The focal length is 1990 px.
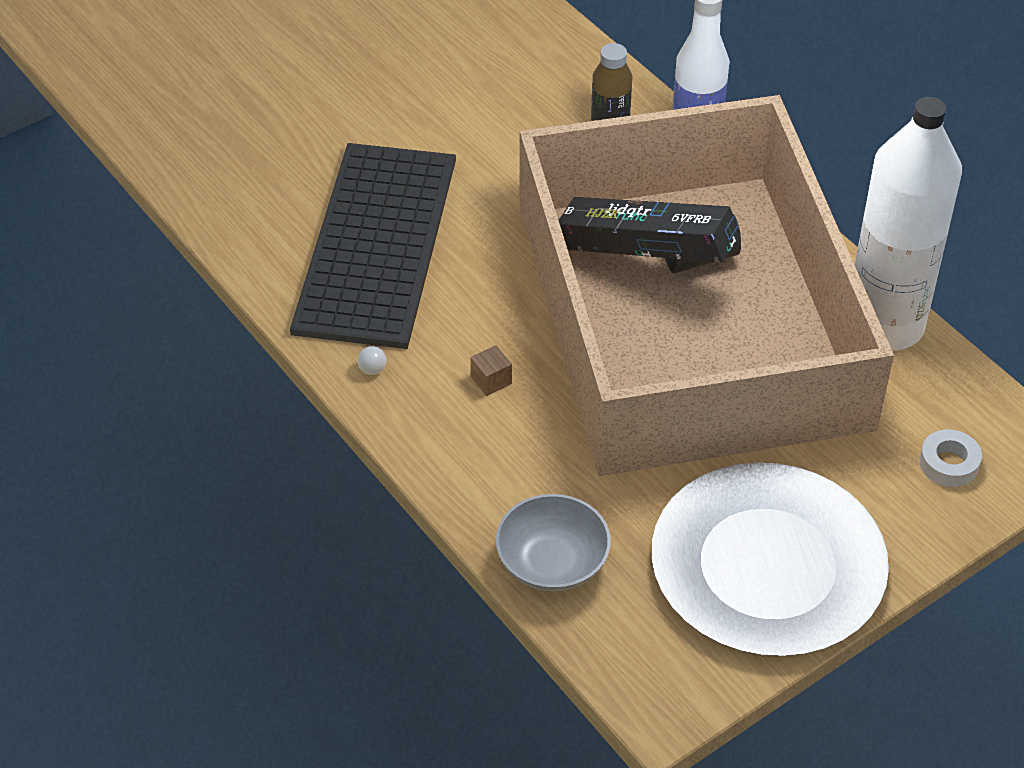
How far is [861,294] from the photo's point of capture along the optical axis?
2.048 meters

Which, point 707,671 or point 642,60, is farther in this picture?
point 642,60

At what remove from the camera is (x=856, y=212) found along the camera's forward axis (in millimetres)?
3240

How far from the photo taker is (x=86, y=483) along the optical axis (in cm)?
287.8

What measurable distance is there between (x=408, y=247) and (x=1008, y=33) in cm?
170.3

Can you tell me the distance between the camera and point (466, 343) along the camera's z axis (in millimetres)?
2165

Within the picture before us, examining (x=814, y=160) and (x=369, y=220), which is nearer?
(x=369, y=220)

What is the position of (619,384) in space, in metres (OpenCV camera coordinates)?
(0.115, 0.001, 2.123)

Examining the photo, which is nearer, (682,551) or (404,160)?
(682,551)

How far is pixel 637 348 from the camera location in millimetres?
2156

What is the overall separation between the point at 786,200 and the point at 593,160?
8.75 inches

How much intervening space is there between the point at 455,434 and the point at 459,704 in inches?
26.33

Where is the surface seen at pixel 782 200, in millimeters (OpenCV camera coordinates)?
(307, -208, 2260)

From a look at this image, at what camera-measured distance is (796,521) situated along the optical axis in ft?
6.574

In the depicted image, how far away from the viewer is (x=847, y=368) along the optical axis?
1.995 m

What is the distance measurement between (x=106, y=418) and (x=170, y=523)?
0.742ft

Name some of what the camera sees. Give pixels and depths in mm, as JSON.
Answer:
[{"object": "keyboard", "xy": [374, 246], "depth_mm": 2237}, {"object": "bowl", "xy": [553, 542], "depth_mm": 1987}]

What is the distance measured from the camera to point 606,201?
219.7cm
